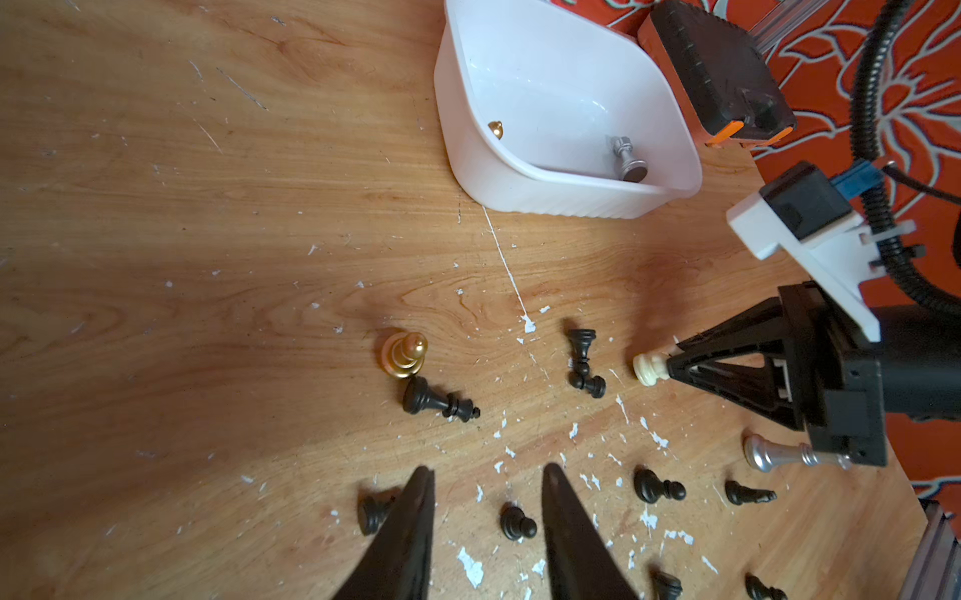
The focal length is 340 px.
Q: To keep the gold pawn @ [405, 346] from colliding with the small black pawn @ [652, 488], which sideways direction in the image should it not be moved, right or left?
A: right
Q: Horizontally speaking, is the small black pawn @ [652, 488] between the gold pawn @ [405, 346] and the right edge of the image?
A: yes
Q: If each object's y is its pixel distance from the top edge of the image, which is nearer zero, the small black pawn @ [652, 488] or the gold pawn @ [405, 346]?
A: the gold pawn
